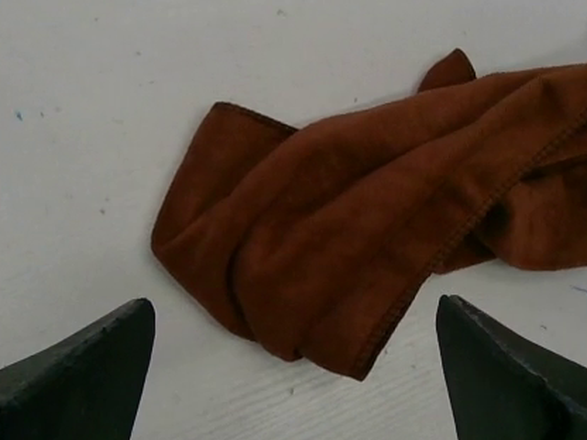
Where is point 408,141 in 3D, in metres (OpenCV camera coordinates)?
(0.064, -0.043, 0.300)

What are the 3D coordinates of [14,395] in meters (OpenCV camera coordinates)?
(-0.042, 0.027, 0.086)

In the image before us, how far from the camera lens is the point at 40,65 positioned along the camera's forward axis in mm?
292

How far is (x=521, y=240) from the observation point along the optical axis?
320 mm

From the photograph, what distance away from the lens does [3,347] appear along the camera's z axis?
0.879ft

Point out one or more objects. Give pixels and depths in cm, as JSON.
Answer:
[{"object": "brown towel", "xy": [431, 209], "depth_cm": 28.9}]

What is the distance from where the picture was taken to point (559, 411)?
0.240 feet

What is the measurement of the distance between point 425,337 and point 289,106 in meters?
0.162

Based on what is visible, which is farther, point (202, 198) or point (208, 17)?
point (208, 17)

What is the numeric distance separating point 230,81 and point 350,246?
0.400 ft

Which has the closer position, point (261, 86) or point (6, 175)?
point (6, 175)

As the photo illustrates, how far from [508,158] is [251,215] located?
0.146 meters

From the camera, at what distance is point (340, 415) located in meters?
0.309

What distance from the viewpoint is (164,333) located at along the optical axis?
0.289 metres

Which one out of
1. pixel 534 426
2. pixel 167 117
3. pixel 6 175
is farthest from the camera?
pixel 167 117

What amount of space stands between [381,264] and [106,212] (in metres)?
0.145

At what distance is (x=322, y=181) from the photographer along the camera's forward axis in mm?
293

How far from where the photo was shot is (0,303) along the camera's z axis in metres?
0.271
